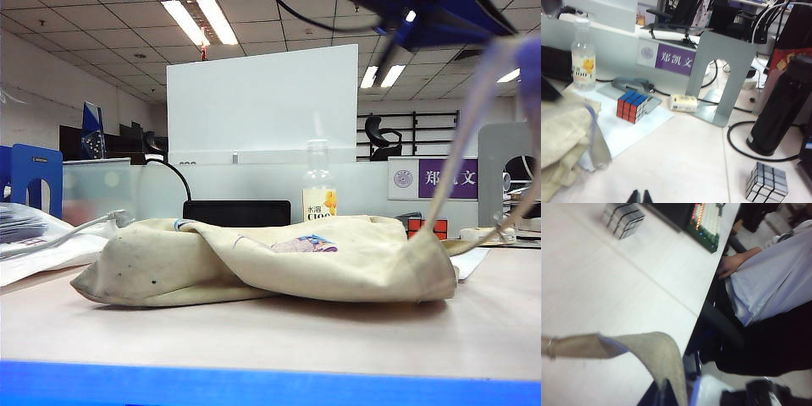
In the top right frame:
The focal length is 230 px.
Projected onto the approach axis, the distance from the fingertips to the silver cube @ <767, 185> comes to 23.0 cm.
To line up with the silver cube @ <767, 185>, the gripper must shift right.
